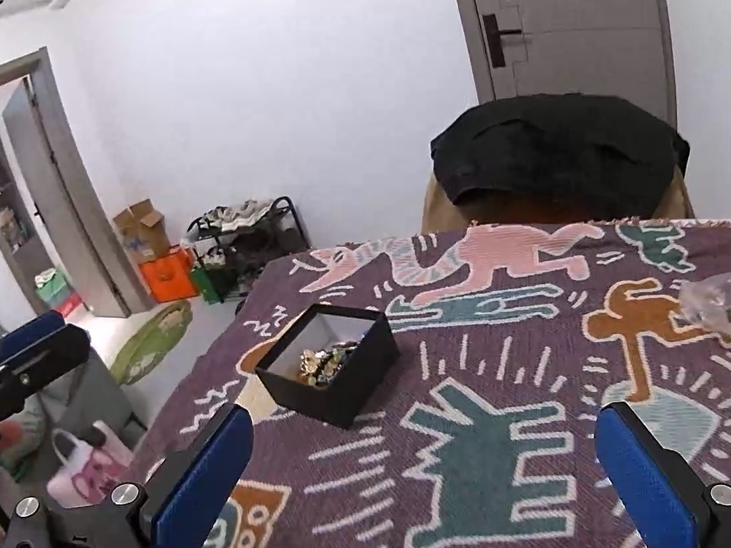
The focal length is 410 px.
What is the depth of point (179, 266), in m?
2.306
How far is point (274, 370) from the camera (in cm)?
41.0
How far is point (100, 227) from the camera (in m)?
2.098
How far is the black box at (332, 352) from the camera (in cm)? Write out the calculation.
Real size ≈ 13.4 cm
Edge pixels: (293, 410), (363, 308)
Size in pixels = √((363 - 293)² + (410 - 308)²) = 124 px
Distance from the camera = focal length × real size / size in pixels = 410 × 13.4 / 124 = 44.3 cm
